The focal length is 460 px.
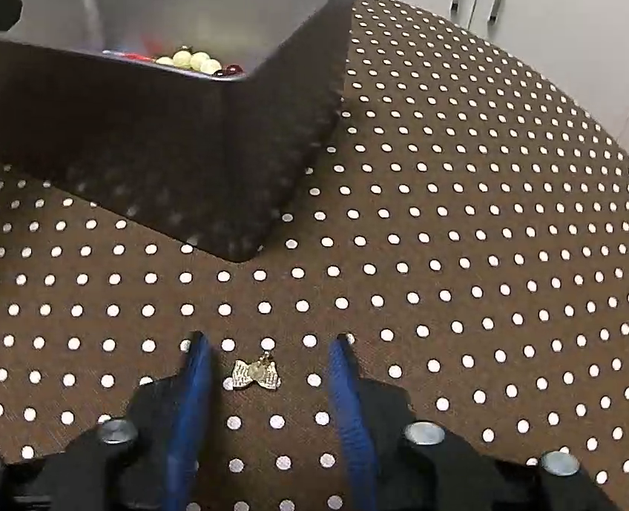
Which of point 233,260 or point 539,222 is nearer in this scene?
point 233,260

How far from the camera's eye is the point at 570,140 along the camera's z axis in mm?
209

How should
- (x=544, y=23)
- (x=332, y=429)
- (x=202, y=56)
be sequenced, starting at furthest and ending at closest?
1. (x=544, y=23)
2. (x=202, y=56)
3. (x=332, y=429)

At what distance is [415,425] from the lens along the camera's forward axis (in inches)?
3.27

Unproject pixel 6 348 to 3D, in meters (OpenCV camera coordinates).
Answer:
(-0.094, 0.030, 0.117)

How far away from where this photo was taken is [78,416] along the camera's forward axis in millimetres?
109

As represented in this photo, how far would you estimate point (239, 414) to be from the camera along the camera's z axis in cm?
11.7

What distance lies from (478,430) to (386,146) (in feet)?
0.390

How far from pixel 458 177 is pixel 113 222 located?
13.5 cm

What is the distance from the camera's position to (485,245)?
0.528ft

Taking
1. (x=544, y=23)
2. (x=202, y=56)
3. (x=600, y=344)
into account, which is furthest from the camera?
(x=544, y=23)

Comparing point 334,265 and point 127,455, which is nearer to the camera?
point 127,455

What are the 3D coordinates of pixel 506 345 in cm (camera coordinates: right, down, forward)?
(6.2, 2.9, 13.7)

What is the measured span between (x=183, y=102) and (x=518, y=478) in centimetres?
10.8

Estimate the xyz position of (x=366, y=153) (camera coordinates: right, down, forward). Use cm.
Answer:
(2.1, -4.1, 18.5)

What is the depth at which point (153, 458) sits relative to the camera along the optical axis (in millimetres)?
69

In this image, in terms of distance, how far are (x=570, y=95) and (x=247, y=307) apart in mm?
845

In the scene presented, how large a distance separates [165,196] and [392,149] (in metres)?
0.098

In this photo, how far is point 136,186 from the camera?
0.136 m

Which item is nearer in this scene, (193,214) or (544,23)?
(193,214)

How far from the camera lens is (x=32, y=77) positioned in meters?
0.115

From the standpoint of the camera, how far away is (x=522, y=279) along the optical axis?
0.154m
